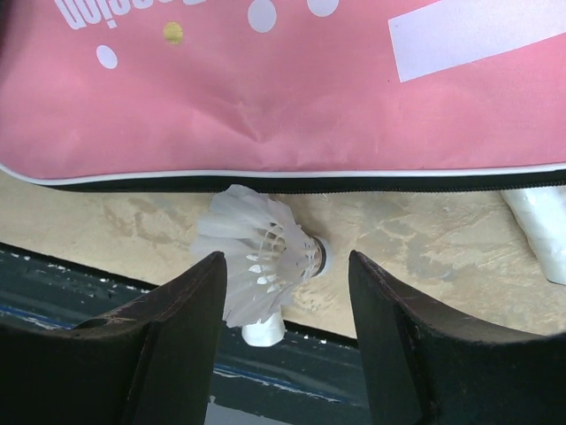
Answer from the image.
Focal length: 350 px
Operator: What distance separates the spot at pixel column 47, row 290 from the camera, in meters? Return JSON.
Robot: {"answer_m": 0.268}
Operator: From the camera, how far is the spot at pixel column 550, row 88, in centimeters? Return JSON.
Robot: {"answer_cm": 13.5}
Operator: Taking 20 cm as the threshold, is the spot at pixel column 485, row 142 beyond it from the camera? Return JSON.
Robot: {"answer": false}
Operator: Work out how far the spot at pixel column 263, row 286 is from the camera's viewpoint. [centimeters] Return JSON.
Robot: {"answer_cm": 16.3}
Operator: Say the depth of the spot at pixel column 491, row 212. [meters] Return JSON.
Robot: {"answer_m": 0.207}
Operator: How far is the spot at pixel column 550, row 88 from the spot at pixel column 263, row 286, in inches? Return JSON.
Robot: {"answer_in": 5.7}
